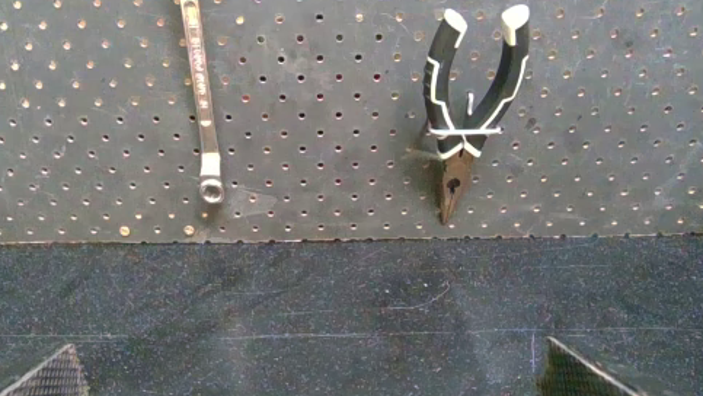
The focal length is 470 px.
hand lateral shift for the wrench near (197, 63): 80 millimetres to the left
the wrench near (197, 63) distance along gripper axis: 233 millimetres
the wrench near (197, 63) vertical displacement from fingertip boresight, wrist camera: 15 millimetres up
